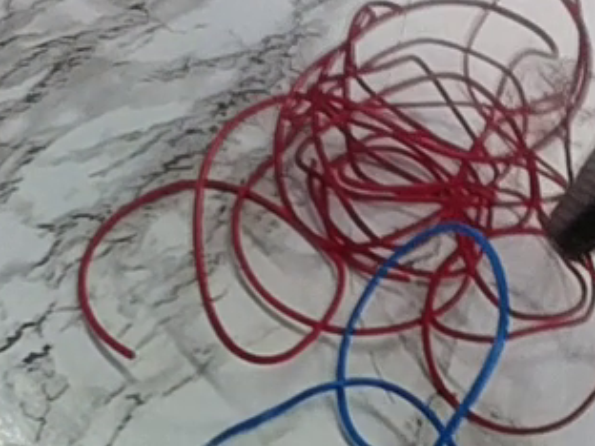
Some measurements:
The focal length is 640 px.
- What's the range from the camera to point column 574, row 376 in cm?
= 17.7
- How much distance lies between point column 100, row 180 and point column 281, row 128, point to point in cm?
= 5.7
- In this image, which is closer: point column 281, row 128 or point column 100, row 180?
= point column 100, row 180
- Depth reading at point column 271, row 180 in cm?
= 17.8
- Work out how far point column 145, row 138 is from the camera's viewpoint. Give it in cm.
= 17.3
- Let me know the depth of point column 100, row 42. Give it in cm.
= 18.9
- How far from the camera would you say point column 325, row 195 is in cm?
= 18.0
